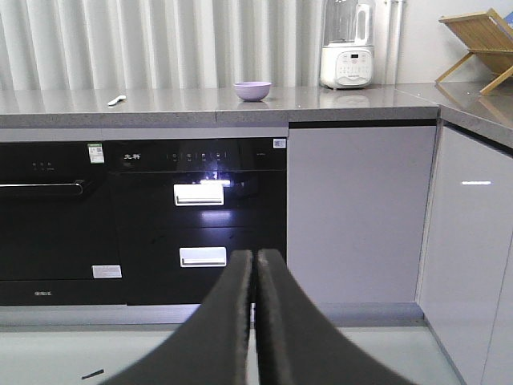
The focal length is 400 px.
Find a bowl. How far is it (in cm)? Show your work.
Position in the image: (250, 91)
Edges: (236, 91), (268, 91)
Size in pixels = 268 - 236 = 32 px
True size ≈ 11.1 cm
Depth = focal length * true size / size in pixels = 400 * 11.1 / 32 = 138.8 cm
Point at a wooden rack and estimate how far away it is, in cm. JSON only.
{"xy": [483, 31], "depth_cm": 142.0}
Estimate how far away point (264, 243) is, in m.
1.375
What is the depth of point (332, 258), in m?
1.393
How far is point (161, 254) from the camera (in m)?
1.394
